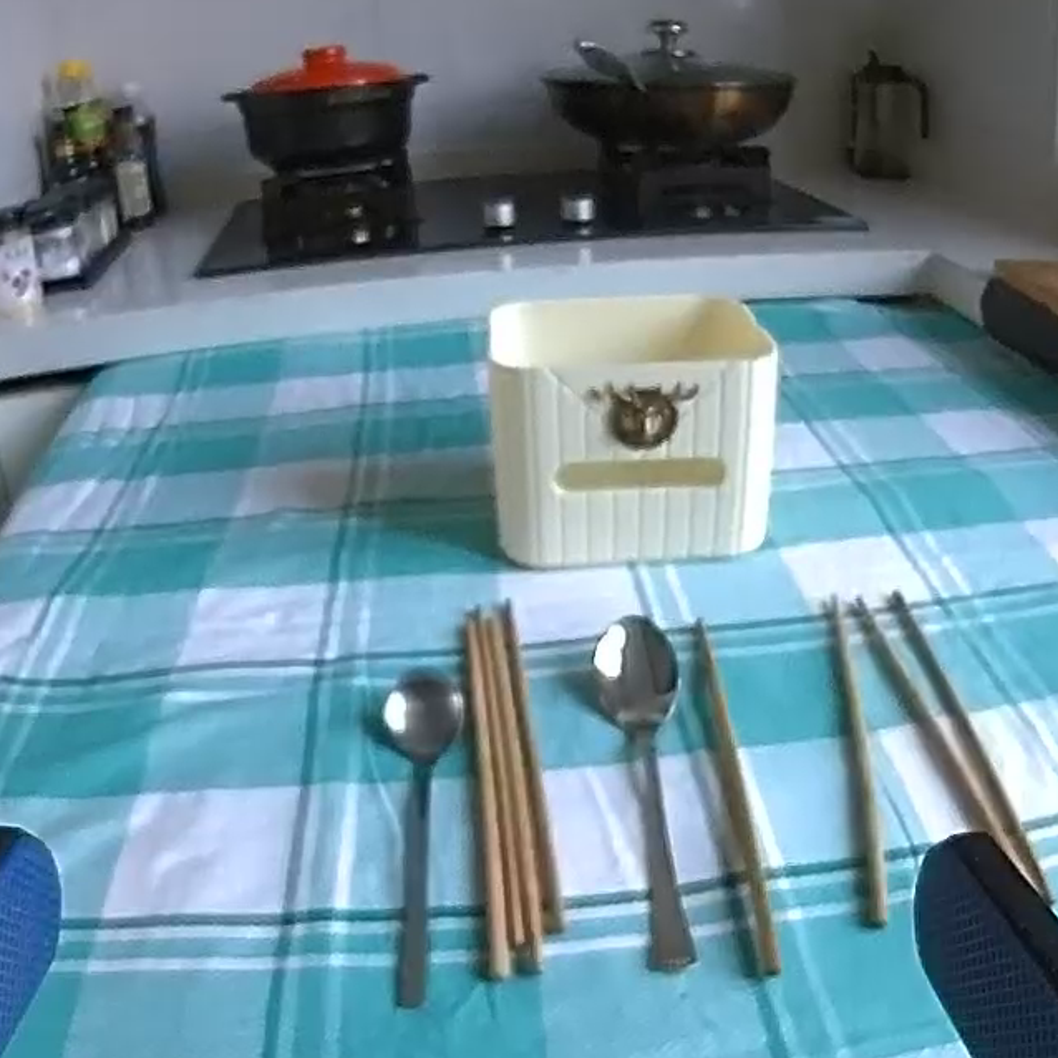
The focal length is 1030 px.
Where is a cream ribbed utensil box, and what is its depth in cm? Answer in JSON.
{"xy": [632, 412], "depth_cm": 54.9}
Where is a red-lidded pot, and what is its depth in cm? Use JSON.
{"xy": [337, 111], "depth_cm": 109.7}
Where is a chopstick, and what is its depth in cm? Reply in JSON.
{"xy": [853, 703], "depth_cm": 46.9}
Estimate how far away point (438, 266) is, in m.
1.005
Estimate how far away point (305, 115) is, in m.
1.097
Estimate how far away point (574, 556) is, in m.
0.597
